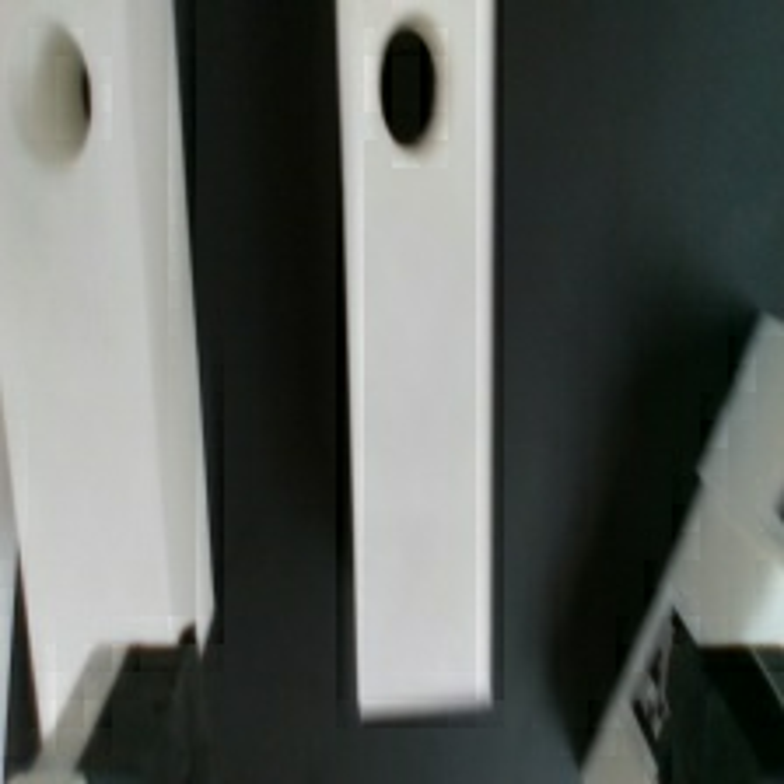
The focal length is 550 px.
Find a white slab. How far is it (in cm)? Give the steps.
Pixel: (421, 218)
Edges: (351, 358), (491, 358)
Apparent span = 491 - 351 = 140 px
True span ≈ 3.0 cm
Depth = focal length · true span / apparent span = 550 · 3.0 / 140 = 11.8 cm
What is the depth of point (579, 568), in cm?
15.9
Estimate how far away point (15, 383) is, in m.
0.11
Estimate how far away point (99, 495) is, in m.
0.12
